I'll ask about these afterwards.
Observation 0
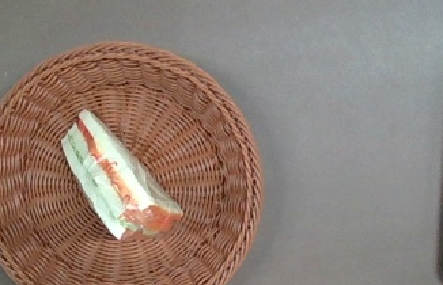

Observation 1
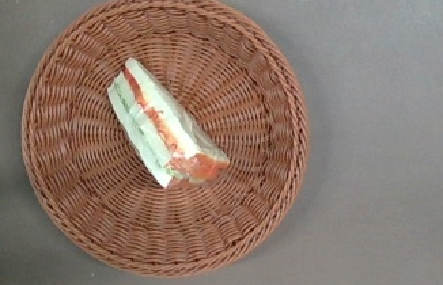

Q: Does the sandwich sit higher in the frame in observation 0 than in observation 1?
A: no
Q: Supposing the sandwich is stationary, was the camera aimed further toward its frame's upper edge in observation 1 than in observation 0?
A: no
